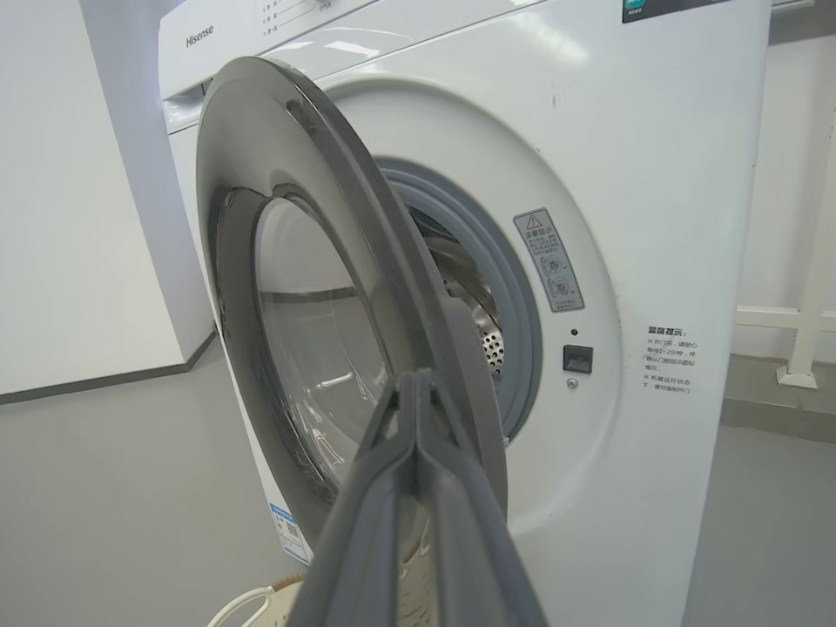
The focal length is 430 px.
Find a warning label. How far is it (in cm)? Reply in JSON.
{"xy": [535, 225], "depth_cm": 31.3}
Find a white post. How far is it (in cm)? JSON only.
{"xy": [794, 375], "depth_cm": 87.2}
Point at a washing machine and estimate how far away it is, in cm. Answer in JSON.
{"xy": [473, 159], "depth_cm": 32.2}
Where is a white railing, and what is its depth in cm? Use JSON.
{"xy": [805, 319], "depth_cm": 83.2}
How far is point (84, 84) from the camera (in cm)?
125.0
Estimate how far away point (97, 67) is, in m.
1.238
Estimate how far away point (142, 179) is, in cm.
141.8
